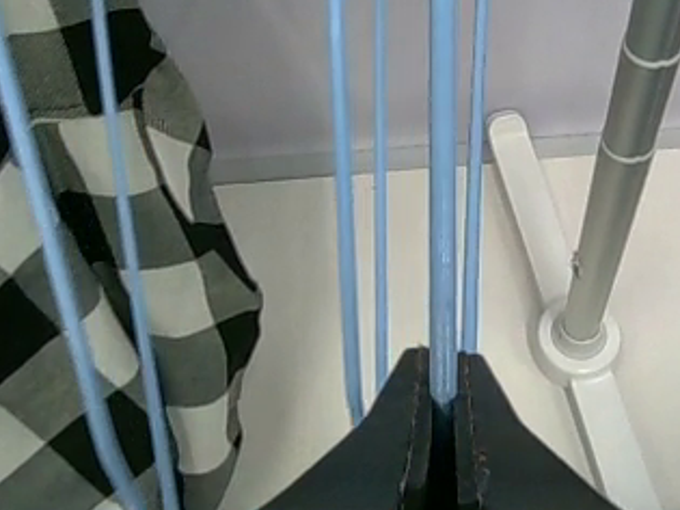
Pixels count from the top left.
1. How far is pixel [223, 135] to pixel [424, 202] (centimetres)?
16.1 cm
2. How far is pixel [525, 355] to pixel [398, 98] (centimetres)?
20.8 cm
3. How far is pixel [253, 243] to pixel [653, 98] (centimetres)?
38.5 cm
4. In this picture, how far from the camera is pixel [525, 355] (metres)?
0.567 m
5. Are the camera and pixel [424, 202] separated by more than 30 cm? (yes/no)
Yes
